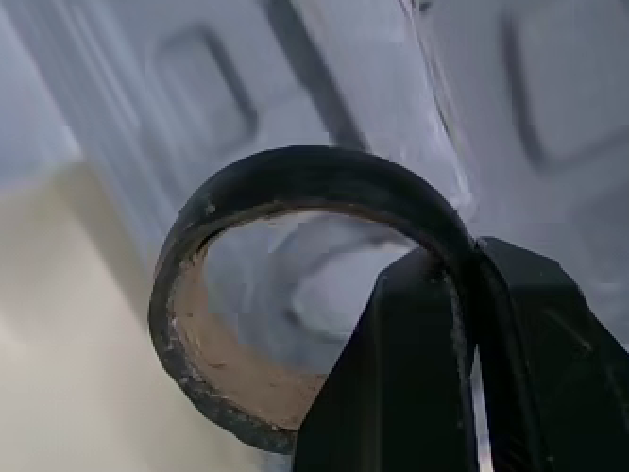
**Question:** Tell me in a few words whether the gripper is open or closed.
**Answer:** Closed on the ring's edge

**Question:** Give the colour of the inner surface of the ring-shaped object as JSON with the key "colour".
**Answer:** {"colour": "brown"}

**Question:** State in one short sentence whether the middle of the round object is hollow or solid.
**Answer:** The middle of the round object is hollow.

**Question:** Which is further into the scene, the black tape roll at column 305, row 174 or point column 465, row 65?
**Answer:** point column 465, row 65

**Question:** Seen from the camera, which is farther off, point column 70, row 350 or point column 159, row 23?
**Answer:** point column 70, row 350

